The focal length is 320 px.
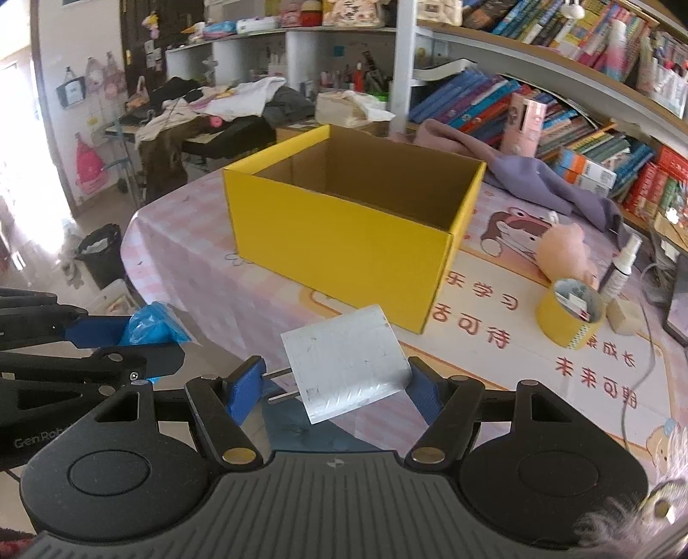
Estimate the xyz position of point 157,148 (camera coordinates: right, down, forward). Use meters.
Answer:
(-0.509, -0.398, 0.761)

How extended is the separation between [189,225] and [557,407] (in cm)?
47.6

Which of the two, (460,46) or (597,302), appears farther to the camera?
(460,46)

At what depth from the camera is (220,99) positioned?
77.0cm

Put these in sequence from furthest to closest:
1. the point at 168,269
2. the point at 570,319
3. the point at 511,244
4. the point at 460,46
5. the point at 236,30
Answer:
the point at 236,30, the point at 460,46, the point at 168,269, the point at 511,244, the point at 570,319

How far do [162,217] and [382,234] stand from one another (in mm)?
383

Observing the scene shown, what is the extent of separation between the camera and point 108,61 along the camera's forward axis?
1496 millimetres

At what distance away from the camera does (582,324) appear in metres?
0.261

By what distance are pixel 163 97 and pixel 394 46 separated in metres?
0.791

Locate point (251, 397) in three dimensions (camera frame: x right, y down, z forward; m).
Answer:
(-0.030, 0.041, 0.111)

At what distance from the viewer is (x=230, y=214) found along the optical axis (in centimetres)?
34.5

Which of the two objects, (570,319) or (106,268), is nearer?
(570,319)

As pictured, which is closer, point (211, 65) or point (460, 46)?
point (460, 46)

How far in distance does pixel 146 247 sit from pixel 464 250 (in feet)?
1.714

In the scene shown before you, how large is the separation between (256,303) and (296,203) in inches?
4.99

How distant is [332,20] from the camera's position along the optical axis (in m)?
0.596

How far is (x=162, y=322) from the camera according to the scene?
0.158 metres

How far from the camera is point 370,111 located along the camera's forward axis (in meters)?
0.563

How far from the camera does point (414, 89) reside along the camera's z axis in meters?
0.690

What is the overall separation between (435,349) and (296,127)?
583 millimetres

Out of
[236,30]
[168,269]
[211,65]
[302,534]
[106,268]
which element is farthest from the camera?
[106,268]

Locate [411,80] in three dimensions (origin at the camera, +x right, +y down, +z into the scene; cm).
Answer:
(18.9, -49.9, 64.5)

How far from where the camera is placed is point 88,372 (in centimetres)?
9.7
